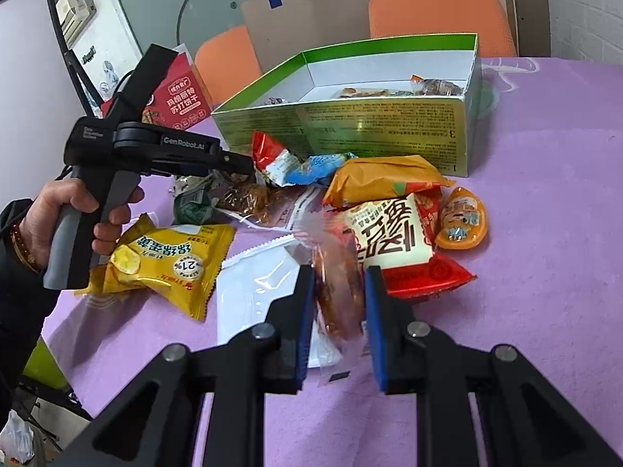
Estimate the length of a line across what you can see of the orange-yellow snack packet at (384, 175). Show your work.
Actual size ~ 7.2 cm
Edges: (329, 186), (434, 167)
Apparent size = sqrt((434 - 329)**2 + (186 - 167)**2) = 107 px
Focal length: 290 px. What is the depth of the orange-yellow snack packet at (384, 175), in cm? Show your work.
Depth = focal length * actual size / apparent size = 290 * 7.2 / 107 = 19.5 cm
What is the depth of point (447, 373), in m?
0.059
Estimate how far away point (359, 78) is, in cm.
42.6
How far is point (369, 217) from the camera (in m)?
0.161
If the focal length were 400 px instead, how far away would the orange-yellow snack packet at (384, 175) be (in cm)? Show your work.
Depth = focal length * actual size / apparent size = 400 * 7.2 / 107 = 26.9 cm
